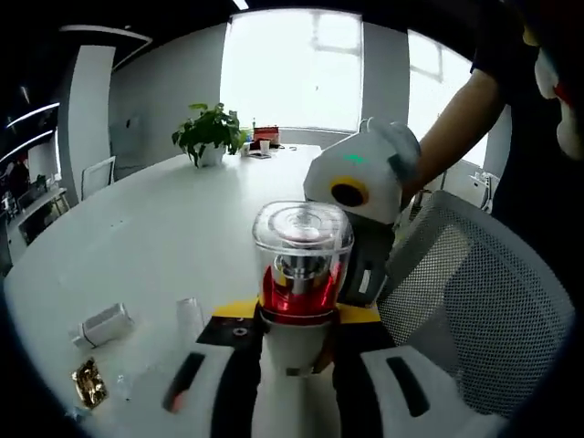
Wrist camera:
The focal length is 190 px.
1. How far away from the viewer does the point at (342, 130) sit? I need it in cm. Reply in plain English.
The range from the camera to the point at (342, 130) is 220.6 cm.
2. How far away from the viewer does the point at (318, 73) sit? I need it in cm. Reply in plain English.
The range from the camera to the point at (318, 73) is 187.4 cm.
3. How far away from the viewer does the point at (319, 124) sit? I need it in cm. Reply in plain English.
The range from the camera to the point at (319, 124) is 220.0 cm.
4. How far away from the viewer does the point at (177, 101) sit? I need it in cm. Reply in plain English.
The range from the camera to the point at (177, 101) is 193.8 cm.
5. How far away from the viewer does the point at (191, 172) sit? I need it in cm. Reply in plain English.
The range from the camera to the point at (191, 172) is 78.2 cm.
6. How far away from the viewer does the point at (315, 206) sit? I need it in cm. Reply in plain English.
The range from the camera to the point at (315, 206) is 9.2 cm.
